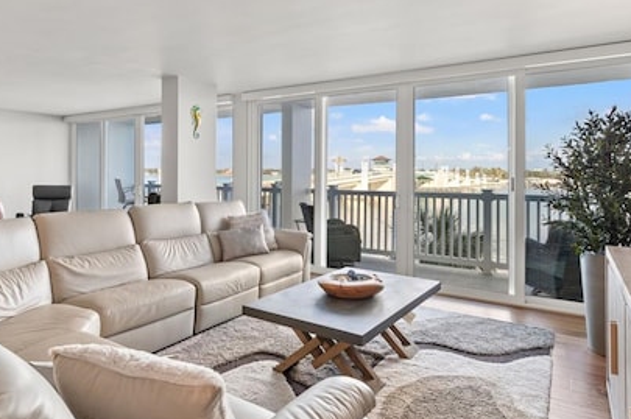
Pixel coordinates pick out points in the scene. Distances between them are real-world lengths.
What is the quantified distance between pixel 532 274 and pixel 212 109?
13.2 ft

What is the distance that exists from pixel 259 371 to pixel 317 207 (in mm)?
2995

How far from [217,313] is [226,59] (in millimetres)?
2416

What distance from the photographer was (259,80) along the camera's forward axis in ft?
17.0

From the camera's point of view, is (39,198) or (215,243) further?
(39,198)

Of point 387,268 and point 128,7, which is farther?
point 387,268

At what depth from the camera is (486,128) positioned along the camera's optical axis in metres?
4.44

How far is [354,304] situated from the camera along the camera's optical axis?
271 centimetres

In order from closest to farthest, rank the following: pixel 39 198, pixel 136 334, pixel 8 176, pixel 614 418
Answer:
1. pixel 614 418
2. pixel 136 334
3. pixel 39 198
4. pixel 8 176

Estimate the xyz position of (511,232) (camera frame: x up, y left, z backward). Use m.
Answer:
(-0.21, -1.87, -4.36)

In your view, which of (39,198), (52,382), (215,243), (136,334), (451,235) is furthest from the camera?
(39,198)

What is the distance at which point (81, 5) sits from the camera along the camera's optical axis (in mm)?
2844

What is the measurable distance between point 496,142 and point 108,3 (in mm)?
3597

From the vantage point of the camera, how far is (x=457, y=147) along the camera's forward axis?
4.64 meters

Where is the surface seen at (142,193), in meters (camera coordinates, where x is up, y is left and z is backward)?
(0.27, 2.87, -7.28)

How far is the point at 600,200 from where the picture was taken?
121 inches

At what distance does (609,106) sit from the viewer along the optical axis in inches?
154

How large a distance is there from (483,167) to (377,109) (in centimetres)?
134

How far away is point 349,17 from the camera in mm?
3075

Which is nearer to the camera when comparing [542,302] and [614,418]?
[614,418]

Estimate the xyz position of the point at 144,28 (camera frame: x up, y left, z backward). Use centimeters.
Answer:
(142, 134, -333)

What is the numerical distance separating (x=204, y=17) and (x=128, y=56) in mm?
1478

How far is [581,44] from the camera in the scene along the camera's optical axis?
374 centimetres
